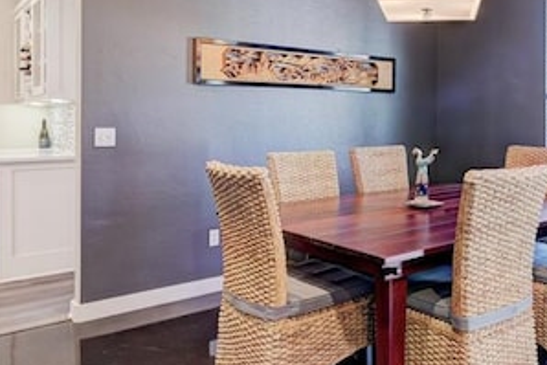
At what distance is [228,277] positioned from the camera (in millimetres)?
2305

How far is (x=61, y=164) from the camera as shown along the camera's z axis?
478 centimetres

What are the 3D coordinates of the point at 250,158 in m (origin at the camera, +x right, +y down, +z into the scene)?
(-0.14, -0.18, 4.22)

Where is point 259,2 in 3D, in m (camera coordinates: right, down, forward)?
(-0.09, -1.34, 4.10)

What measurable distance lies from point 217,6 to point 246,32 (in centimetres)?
27

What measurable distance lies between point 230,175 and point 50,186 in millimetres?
3139

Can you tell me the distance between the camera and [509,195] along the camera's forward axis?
1.80 meters

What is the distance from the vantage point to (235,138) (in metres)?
4.14

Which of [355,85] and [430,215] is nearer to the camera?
[430,215]

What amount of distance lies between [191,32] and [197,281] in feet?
5.63

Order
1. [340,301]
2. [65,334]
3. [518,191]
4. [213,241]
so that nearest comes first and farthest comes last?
[518,191] → [340,301] → [65,334] → [213,241]

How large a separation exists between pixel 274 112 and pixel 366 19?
1.24 m

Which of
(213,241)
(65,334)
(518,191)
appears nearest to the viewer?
(518,191)

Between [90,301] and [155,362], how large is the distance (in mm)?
890

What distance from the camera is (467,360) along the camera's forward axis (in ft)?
6.17

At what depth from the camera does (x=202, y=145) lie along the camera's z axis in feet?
13.2

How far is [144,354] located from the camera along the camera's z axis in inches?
123

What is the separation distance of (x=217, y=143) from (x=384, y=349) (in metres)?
2.40

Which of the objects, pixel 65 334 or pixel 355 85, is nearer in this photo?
pixel 65 334

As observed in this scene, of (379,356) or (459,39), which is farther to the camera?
(459,39)

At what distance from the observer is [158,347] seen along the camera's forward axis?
3221 mm

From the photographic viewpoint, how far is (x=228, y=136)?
4.11 meters

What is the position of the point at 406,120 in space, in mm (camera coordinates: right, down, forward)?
(1235, -574, 4974)
